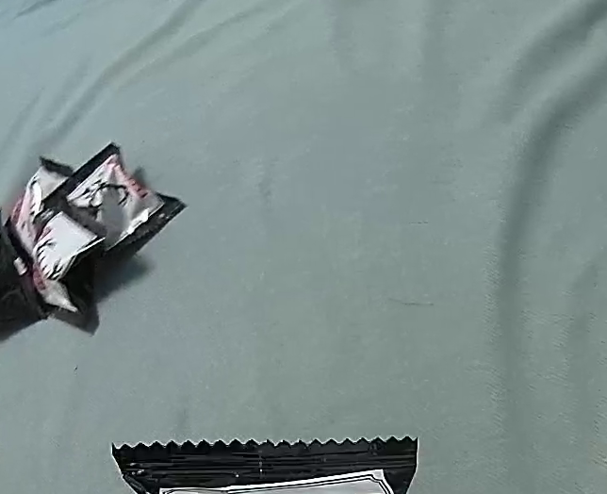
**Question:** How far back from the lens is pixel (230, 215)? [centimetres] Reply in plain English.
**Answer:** Along the camera's viewing axis, pixel (230, 215) is 31.0 cm out.

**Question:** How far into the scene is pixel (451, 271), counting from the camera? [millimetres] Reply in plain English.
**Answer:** Measured from the camera, pixel (451, 271) is 251 mm away.

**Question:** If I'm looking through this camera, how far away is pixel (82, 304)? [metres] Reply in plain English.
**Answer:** The z-distance from the camera to pixel (82, 304) is 0.294 m.

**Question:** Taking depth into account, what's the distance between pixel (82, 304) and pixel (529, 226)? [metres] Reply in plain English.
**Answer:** Pixel (529, 226) lies at a distance from pixel (82, 304) of about 0.225 m.

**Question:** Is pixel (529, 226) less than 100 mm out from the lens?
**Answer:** Nope.

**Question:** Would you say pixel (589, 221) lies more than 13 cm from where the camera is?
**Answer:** Yep.

